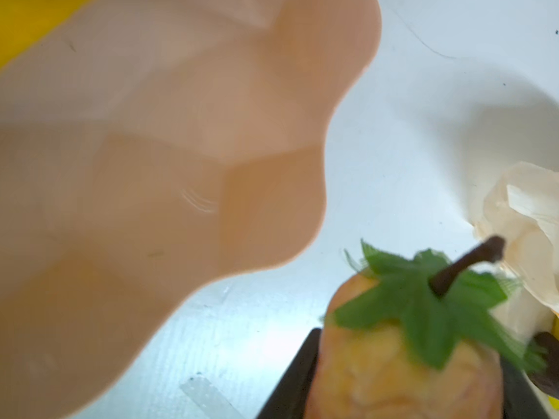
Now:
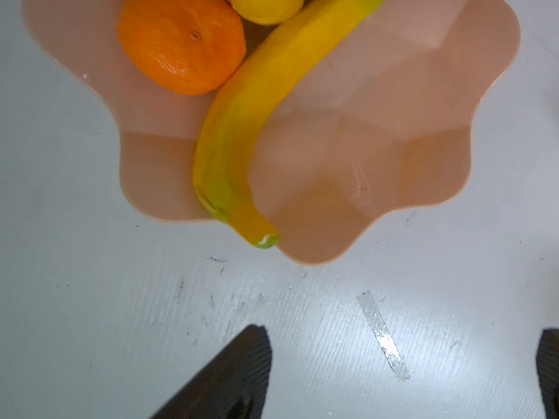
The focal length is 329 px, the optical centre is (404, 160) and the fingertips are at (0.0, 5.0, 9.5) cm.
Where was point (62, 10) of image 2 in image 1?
out of view
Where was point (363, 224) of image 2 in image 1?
[163, 313]
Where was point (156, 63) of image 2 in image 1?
out of view
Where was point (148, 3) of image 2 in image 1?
out of view
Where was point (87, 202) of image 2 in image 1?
out of view
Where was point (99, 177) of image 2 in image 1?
out of view
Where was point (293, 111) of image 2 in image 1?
out of view
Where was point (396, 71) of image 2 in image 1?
[204, 60]
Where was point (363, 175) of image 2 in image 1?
[157, 231]
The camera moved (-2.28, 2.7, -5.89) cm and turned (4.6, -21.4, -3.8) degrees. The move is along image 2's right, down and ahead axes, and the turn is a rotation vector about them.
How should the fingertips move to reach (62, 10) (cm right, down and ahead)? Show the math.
Match in image 1: out of view, so can't triangulate
Depth ~ 16.1 cm
Right of the camera ~ -16.8 cm
Down from the camera ~ -6.9 cm
From the fingertips = (right, down, depth) - fingertips = (-16.8, -6.9, 16.1) - (0.0, 5.0, 9.5) = (-16.8, -11.9, 6.6) cm
Between the fingers? no
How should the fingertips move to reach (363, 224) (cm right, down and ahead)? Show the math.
Match in image 1: (163, 313)
Lens distortion: small
Corrected for the turn = (163, 313) rotated by (-4.6, 21.4, 3.8) degrees = (304, 306)
Disparity in y = 306 - 224 = 82 px
Pixels from centre = 306 - 160 = 146 px
Depth = (focal length * move down - pixels from centre * move ahead) / disparity = (329 * 2.7 - 146 * (-5.89)) / 82 = (888.3 - (-859.94)) / 82 = 1748.24 / 82 = 21.3 cm
Right of the camera ~ -2.6 cm
Down from the camera ~ 3.9 cm
From the fingertips = (right, down, depth) - fingertips = (-2.6, 3.9, 21.3) - (0.0, 5.0, 9.5) = (-2.6, -1.1, 11.8) cm
Between the fingers? no
